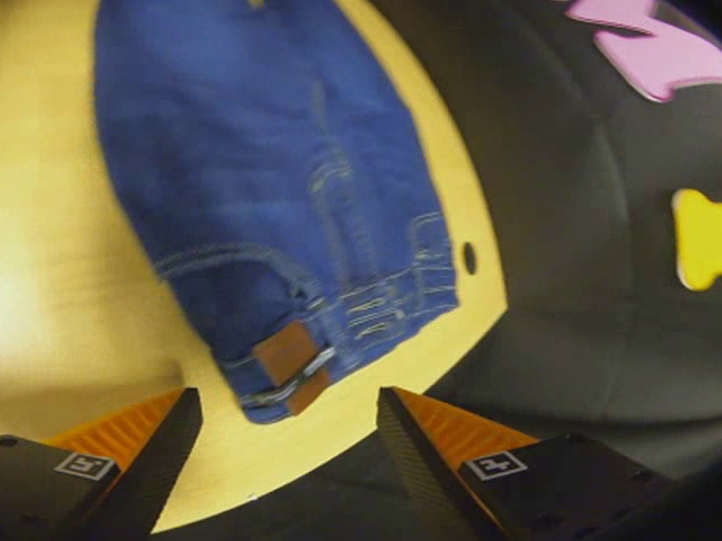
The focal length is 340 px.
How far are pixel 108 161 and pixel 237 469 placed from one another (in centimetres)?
23.8

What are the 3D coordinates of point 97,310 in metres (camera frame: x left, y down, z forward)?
(0.131, 0.023, 0.130)

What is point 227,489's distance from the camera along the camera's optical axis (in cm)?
17.4

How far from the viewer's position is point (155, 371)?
151mm

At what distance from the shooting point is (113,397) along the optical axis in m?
0.129

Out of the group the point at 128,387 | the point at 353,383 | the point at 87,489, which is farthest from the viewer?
the point at 353,383

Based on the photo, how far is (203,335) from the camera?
0.173 meters

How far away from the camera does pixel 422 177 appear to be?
13.79 inches

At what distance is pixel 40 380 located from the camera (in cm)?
9.9

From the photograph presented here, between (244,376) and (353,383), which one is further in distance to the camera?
(353,383)

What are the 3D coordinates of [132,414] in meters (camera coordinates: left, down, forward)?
(0.085, 0.065, 0.096)

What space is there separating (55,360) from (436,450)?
17.7 cm

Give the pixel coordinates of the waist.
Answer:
(343, 330)

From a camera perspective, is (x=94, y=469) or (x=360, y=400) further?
(x=360, y=400)

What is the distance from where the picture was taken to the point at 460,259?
1.414ft

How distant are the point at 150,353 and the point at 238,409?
73 millimetres

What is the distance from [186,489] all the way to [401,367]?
9.19 inches

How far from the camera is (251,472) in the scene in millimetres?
190
